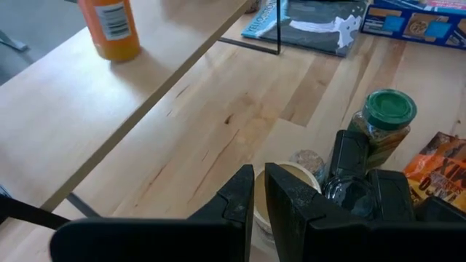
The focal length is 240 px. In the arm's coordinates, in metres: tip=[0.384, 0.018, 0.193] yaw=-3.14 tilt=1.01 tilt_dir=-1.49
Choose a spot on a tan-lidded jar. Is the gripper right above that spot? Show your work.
Tan-lidded jar: at (260, 198)
Where the gripper would land: (267, 256)
Error right in the picture ≈ -0.001 m
Error up in the picture ≈ 0.023 m
Picture right, in the arm's axes = (cos(yaw), sin(yaw)) = (cos(-3.14), sin(-3.14)) = (-1.000, -0.002)
Picture up, in the arm's axes = (-sin(yaw), cos(yaw)) = (0.002, -1.000)
Move = error right × picture right + error up × picture up = -0.001 × (-1.000, -0.002) + 0.023 × (0.002, -1.000) = (0.001, -0.023) m
New position = tip + move = (0.384, 0.018) + (0.001, -0.023) = (0.385, -0.005) m
Length of the move = √(0.001² + (-0.023)²) = 0.023 m
Lined up (within 0.02 m)? 0.023 ≥ 0.02, so no
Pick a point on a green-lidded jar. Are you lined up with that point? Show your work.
Green-lidded jar: at (382, 125)
Where the gripper would land: (267, 256)
Error right in the picture ≈ 0.121 m
Error up in the picture ≈ 0.092 m
Picture right, in the arm's axes = (cos(yaw), sin(yaw)) = (cos(-3.14), sin(-3.14)) = (-1.000, -0.002)
Picture up, in the arm's axes = (-sin(yaw), cos(yaw)) = (0.002, -1.000)
Move = error right × picture right + error up × picture up = 0.121 × (-1.000, -0.002) + 0.092 × (0.002, -1.000) = (-0.121, -0.092) m
New position = tip + move = (0.384, 0.018) + (-0.121, -0.092) = (0.263, -0.074) m
Length of the move = √((-0.121)² + (-0.092)²) = 0.152 m
Lined up (within 0.02 m)? 0.152 ≥ 0.02, so no
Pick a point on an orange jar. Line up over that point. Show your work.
Orange jar: at (110, 27)
Where the gripper would land: (267, 256)
Error right in the picture ≈ -0.141 m
Error up in the picture ≈ 0.181 m
Picture right, in the arm's axes = (cos(yaw), sin(yaw)) = (cos(-3.14), sin(-3.14)) = (-1.000, -0.002)
Picture up, in the arm's axes = (-sin(yaw), cos(yaw)) = (0.002, -1.000)
Move = error right × picture right + error up × picture up = -0.141 × (-1.000, -0.002) + 0.181 × (0.002, -1.000) = (0.141, -0.181) m
New position = tip + move = (0.384, 0.018) + (0.141, -0.181) = (0.525, -0.163) m
Length of the move = √(0.141² + (-0.181)²) = 0.229 m
Lined up before moving (within 0.02 m)? 0.229 ≥ 0.02, so no
